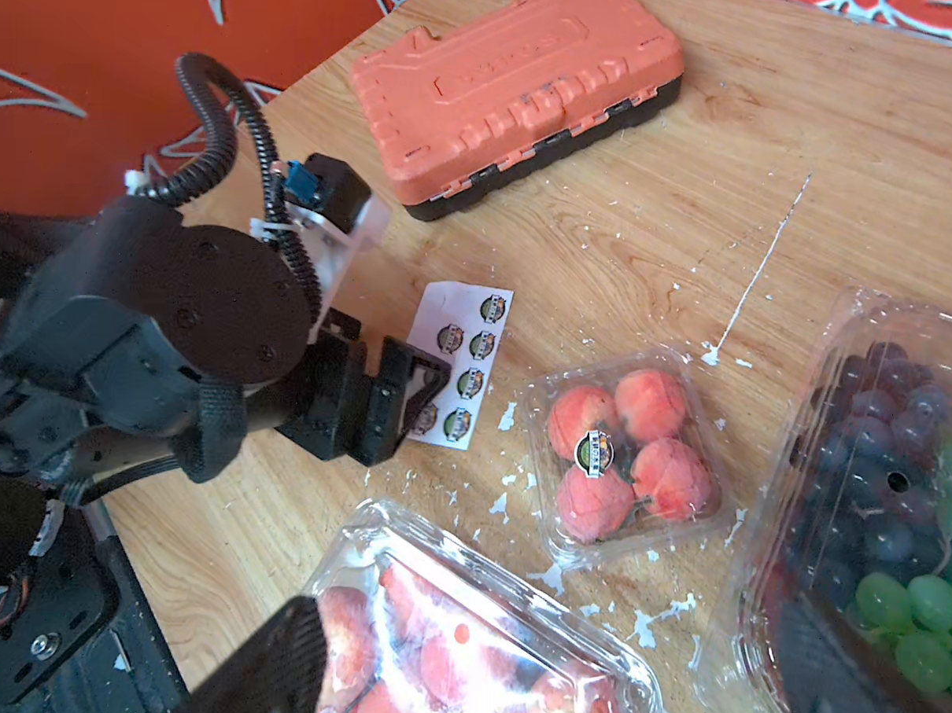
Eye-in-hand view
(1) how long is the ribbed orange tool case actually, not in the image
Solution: about 26.0 cm
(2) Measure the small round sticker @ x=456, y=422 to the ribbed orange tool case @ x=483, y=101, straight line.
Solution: about 25.0 cm
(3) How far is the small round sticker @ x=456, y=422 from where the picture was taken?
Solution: about 36.2 cm
